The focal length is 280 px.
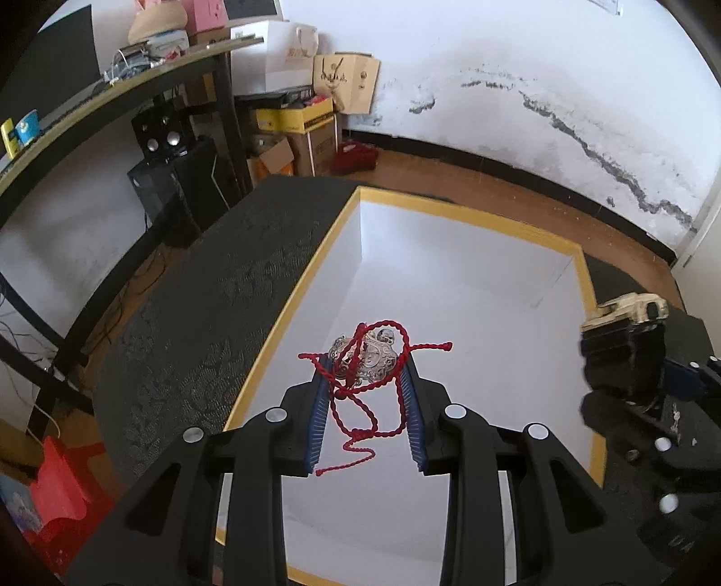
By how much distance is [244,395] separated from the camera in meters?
0.145

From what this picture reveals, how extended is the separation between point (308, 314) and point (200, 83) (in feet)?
4.109

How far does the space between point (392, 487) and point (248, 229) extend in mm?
386

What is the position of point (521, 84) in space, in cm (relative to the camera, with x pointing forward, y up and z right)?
(88.6, 101.1, 78.0)

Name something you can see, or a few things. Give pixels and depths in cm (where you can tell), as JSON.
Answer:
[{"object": "red cord necklace", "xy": [360, 397]}, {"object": "open white box", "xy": [450, 280], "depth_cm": 31.9}, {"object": "dark patterned table cover", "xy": [189, 315], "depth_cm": 30.0}, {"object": "silver pendant", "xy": [367, 355], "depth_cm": 11.8}]

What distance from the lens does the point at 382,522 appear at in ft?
0.566

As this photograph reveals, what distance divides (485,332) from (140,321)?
0.443 metres

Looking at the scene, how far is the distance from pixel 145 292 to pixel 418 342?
1143 millimetres

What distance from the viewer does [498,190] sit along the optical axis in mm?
1256

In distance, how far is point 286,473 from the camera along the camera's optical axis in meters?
0.065

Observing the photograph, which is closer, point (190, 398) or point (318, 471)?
point (318, 471)

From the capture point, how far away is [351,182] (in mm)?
471

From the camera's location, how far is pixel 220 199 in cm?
91.8

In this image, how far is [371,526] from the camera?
0.170 metres

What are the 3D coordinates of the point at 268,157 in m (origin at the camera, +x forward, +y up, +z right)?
(0.946, 0.521, -0.360)

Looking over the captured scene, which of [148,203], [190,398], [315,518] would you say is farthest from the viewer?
[148,203]

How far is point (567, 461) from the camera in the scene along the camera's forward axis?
0.046 meters

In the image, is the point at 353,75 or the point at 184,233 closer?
the point at 184,233
